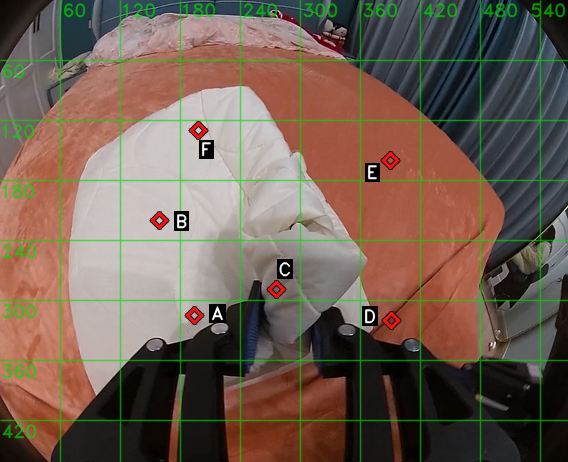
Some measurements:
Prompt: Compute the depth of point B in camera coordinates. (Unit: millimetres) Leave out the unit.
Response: 135

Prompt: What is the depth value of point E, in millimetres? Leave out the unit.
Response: 458

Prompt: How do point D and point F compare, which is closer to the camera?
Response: point F

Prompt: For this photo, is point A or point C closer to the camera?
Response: point C

